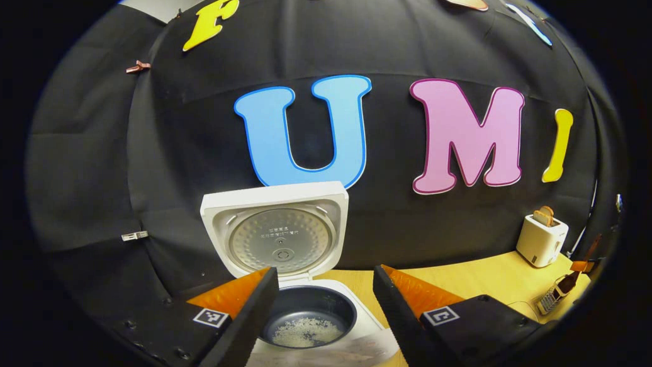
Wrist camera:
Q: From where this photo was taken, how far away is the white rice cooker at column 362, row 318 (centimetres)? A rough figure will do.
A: 27 centimetres
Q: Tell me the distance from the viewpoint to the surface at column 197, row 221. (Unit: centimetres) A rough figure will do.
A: 62 centimetres
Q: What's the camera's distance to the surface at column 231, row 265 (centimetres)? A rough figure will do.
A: 33 centimetres
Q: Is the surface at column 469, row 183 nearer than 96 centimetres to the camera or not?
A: yes
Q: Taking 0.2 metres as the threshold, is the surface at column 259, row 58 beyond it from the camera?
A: yes
